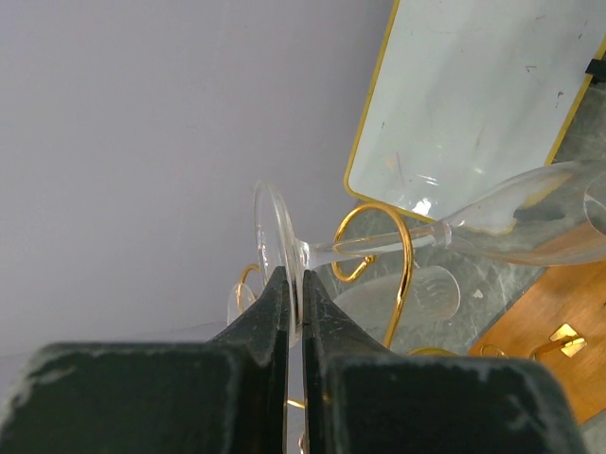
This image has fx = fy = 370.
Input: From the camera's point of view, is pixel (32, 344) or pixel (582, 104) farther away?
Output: pixel (32, 344)
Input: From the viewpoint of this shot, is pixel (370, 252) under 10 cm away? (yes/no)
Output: no
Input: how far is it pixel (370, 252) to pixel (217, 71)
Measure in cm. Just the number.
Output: 34.9
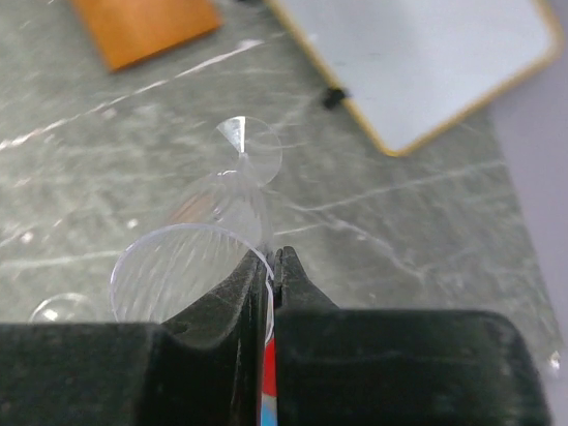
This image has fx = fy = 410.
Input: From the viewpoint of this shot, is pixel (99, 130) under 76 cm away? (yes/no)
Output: yes
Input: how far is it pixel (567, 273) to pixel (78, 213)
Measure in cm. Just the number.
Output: 63.5
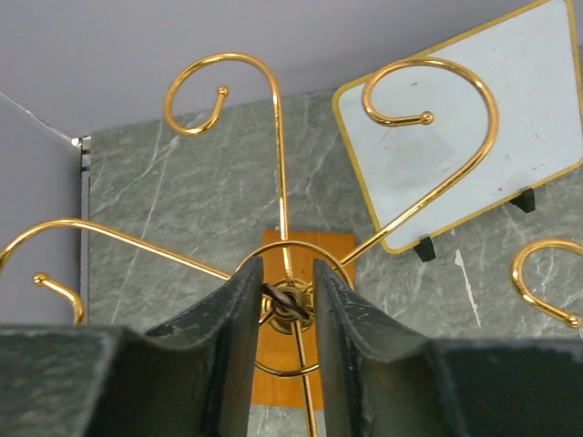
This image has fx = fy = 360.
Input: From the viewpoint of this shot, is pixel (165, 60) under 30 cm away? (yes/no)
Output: no
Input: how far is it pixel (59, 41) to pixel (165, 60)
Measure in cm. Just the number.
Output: 11.1
